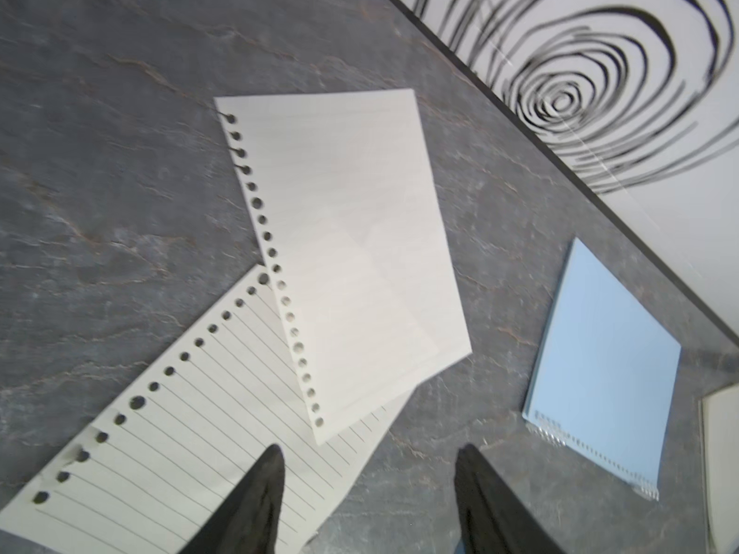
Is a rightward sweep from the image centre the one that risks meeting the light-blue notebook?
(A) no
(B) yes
B
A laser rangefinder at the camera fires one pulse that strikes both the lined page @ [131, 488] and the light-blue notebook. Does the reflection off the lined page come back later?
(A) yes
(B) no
B
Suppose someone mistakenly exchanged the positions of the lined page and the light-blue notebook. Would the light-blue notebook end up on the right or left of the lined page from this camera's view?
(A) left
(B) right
A
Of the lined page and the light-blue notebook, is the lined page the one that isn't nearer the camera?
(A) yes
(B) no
B
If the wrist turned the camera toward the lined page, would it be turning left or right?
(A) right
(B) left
B
